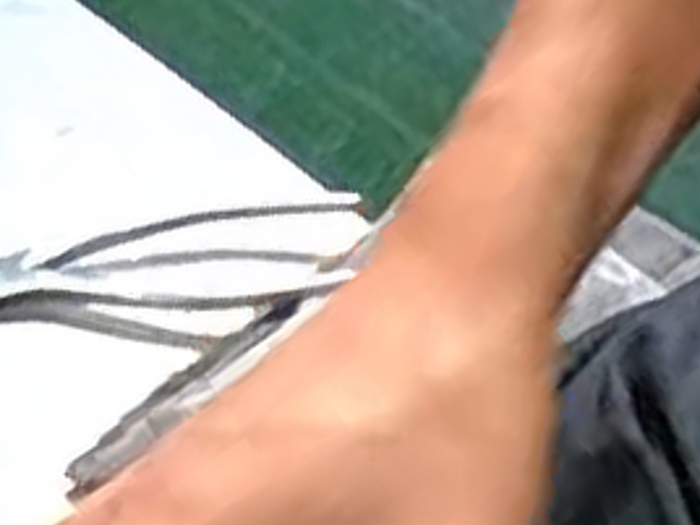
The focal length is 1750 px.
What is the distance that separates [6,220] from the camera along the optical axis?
0.698 metres

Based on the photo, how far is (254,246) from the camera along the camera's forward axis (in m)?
0.692

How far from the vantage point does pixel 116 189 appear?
705 mm

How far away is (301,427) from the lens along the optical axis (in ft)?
1.210

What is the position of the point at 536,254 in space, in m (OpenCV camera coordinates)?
(0.040, -0.002, 0.379)

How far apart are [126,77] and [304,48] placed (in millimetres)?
99

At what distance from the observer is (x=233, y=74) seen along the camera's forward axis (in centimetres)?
78.0

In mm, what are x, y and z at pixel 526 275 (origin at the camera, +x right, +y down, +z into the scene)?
(38, 3, 377)

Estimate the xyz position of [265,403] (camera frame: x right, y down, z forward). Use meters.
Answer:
(-0.018, 0.030, 0.375)

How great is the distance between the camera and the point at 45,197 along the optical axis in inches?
27.74

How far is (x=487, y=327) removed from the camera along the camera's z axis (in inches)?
14.69

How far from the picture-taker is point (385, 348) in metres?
0.375

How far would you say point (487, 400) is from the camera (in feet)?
1.205

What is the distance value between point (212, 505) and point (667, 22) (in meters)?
0.151
